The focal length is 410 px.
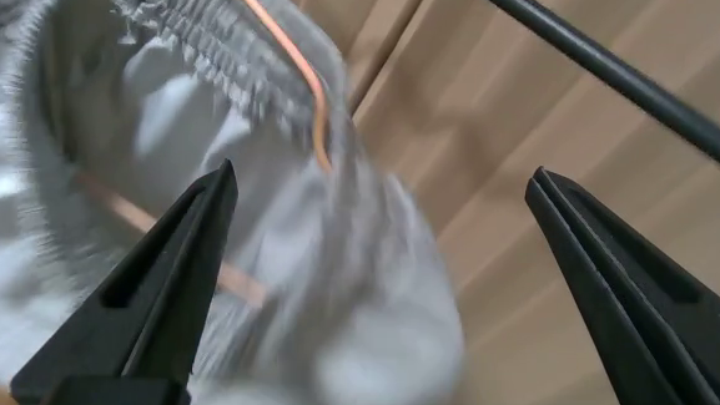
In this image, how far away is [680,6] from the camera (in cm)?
48.4

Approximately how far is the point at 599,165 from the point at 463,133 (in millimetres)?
202

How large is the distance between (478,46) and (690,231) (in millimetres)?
391

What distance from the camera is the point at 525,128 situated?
618 mm

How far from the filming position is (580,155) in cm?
59.9

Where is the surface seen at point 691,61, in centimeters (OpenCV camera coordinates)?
(41.0, -17.4, 49.9)

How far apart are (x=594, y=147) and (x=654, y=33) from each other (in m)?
0.160

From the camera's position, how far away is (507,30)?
57.4cm

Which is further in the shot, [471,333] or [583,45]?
[471,333]

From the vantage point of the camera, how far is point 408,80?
0.667 meters

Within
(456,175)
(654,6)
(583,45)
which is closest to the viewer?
(583,45)

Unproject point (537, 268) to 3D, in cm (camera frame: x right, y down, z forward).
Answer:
(30.2, 11.3, 69.2)

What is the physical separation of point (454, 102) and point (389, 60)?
0.424 feet

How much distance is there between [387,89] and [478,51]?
0.159 meters

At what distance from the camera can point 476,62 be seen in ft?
2.010

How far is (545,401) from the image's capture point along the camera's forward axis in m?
0.768

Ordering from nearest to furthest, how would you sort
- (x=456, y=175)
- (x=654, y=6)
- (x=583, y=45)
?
(x=583, y=45)
(x=654, y=6)
(x=456, y=175)

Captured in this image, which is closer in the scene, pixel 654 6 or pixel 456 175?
pixel 654 6

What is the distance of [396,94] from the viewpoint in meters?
0.684

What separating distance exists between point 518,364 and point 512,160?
1.338ft

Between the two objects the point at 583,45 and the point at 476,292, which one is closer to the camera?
the point at 583,45

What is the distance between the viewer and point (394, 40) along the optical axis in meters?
0.671

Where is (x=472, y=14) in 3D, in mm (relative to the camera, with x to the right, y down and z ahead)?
(164, -274, 588)
